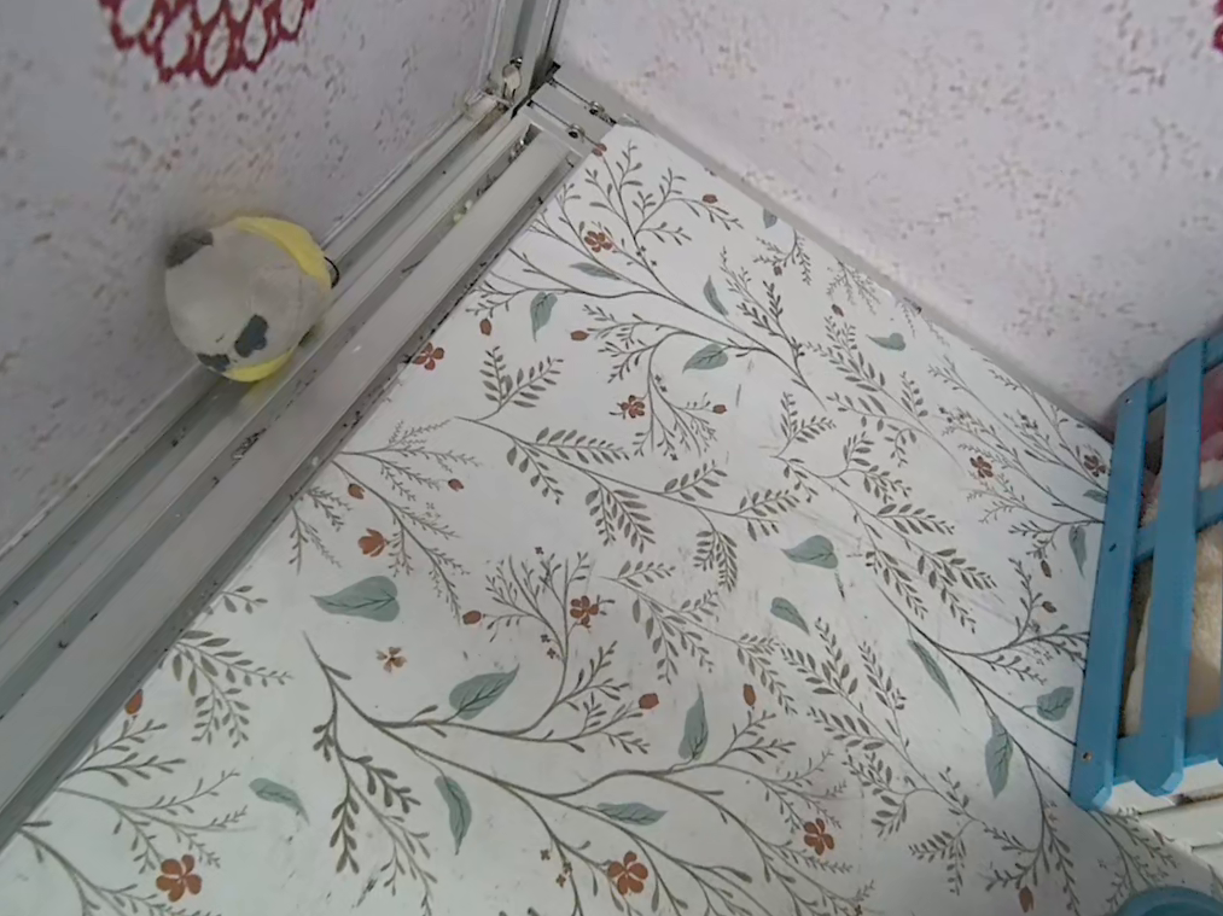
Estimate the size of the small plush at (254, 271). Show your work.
Physical span ≈ 7.2 cm
Edge pixels: (197, 358), (289, 220)
Apparent span = sqrt((289 - 197)^2 + (358 - 220)^2) = 166 px
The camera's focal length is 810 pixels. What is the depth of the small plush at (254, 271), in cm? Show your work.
Depth = focal length * physical span / apparent span = 810 * 7.2 / 166 = 35.1 cm
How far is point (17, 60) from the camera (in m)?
0.242
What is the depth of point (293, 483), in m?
0.351
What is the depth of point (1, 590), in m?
0.327
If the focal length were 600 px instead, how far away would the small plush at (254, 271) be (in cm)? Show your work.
Depth = focal length * physical span / apparent span = 600 * 7.2 / 166 = 26.0 cm
